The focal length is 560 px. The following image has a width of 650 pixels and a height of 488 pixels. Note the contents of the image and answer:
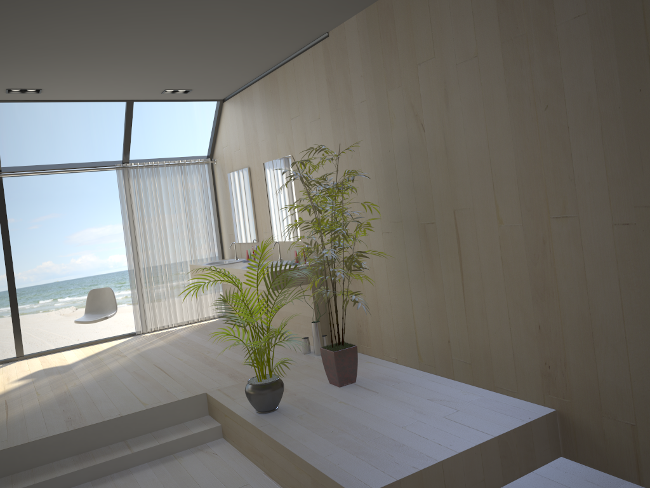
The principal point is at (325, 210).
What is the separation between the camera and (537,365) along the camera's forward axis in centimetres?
325

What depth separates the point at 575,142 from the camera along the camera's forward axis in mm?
2892

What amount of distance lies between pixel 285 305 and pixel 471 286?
99.8 inches

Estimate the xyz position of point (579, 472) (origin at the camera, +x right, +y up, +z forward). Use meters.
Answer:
(1.35, -1.38, 2.97)

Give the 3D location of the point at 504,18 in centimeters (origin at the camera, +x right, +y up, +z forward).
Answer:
(102, 109, 319)

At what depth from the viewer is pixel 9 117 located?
1538cm

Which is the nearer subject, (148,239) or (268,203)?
(268,203)

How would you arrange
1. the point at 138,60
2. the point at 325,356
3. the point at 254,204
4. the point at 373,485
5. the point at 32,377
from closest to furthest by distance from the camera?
the point at 373,485, the point at 325,356, the point at 138,60, the point at 32,377, the point at 254,204

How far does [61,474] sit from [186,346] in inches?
96.9

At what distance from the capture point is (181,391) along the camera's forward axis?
4.35 meters

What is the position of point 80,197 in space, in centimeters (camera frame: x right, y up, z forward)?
(-700, 35, 1607)

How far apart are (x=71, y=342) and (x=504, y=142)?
15.5m

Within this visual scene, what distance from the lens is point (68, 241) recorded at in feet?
52.2

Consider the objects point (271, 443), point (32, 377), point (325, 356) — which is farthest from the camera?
point (32, 377)

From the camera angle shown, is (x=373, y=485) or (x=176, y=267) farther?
(x=176, y=267)

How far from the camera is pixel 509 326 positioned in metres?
3.40

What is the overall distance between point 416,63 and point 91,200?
14.4 meters

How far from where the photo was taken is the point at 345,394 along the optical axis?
12.6 ft

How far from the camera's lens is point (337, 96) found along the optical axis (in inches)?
187

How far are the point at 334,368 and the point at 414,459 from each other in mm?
1279

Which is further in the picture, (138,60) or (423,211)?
(138,60)

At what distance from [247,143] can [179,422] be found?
130 inches

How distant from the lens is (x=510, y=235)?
10.9 ft
